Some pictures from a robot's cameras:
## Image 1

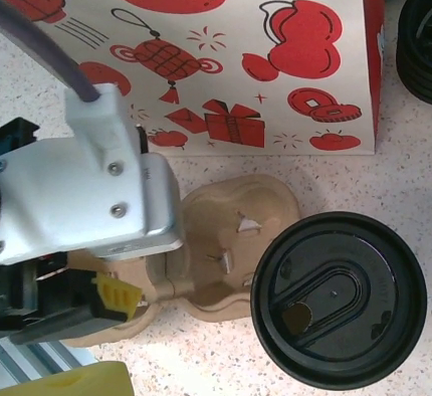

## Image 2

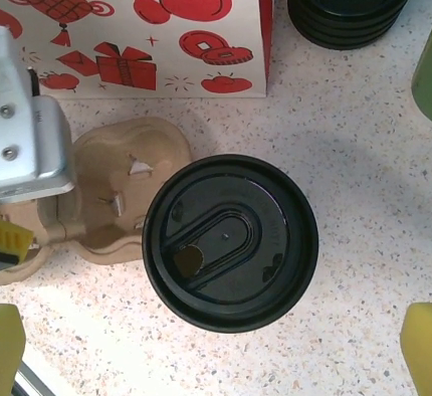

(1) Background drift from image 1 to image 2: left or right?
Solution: left
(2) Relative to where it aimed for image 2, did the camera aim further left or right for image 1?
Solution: left
